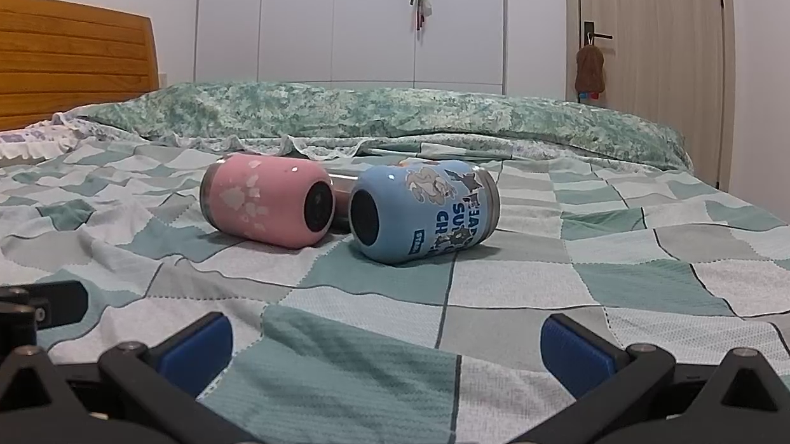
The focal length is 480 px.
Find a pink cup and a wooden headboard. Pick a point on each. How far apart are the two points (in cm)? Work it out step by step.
Pink cup: pixel (279, 201), depth ≈ 39.6 cm
Wooden headboard: pixel (46, 66), depth ≈ 137.3 cm
Difference across the image ≈ 129.3 cm
Depth difference = 137.3 - 39.6 = 97.7 cm
Distance = √(difference across the image² + depth difference²) = √(129.3² + 97.7²) = 162.1 cm
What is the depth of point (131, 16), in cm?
185.2
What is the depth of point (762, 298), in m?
0.257
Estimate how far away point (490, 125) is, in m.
1.063
